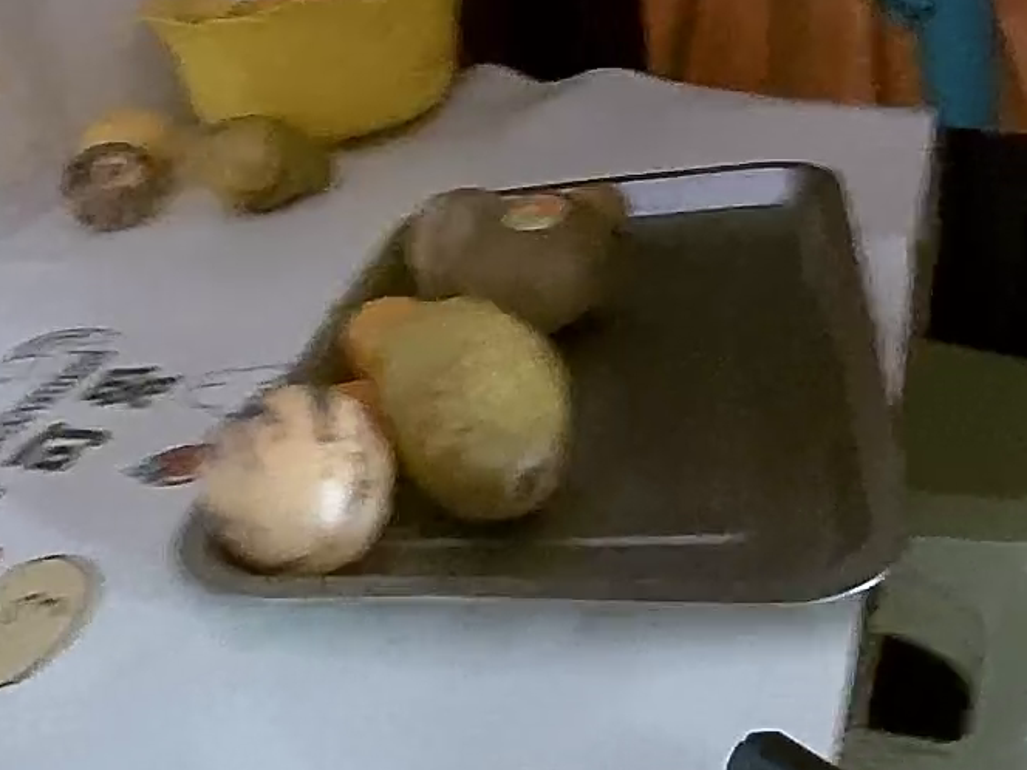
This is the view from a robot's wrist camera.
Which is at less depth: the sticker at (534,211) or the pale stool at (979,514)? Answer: the sticker
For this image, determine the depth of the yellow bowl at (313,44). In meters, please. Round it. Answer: 0.62 meters
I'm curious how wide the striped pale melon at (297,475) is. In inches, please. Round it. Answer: 2 inches
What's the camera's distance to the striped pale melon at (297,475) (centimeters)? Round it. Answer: 31 centimeters
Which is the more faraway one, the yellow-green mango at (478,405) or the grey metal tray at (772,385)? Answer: the grey metal tray
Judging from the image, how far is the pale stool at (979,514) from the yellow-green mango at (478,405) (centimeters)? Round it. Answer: 56 centimeters
